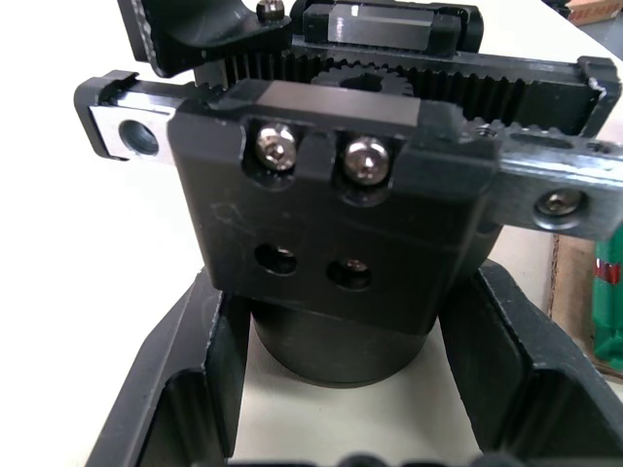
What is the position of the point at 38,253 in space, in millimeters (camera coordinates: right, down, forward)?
(-80, 6, 112)

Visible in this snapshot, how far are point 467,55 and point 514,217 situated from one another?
1.34 inches

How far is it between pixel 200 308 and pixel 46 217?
0.088 meters

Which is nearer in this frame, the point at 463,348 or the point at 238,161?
the point at 238,161

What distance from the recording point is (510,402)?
0.061m

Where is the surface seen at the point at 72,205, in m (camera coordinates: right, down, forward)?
(-0.078, -0.009, 0.126)

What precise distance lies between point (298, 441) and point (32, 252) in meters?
0.093

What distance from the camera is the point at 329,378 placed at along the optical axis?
8.2 cm

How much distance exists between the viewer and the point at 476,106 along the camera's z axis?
6.8 centimetres

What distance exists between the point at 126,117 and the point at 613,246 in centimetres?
11.8

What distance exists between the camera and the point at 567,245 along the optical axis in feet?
0.367

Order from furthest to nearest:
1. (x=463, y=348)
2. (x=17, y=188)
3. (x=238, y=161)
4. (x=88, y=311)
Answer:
(x=17, y=188), (x=88, y=311), (x=463, y=348), (x=238, y=161)

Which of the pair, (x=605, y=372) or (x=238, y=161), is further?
(x=605, y=372)

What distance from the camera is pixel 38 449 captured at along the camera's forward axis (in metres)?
0.076

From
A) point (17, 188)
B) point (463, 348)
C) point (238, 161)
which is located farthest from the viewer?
point (17, 188)

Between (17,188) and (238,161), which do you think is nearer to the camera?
(238,161)

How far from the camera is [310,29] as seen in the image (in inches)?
3.02

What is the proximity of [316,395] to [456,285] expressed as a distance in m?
0.039

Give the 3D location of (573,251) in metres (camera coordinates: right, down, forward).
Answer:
(0.076, 0.005, 0.110)

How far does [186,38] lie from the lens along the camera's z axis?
0.214ft

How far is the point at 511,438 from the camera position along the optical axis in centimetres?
6.3

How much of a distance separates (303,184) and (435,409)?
0.062m

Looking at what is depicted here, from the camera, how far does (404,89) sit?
61 millimetres
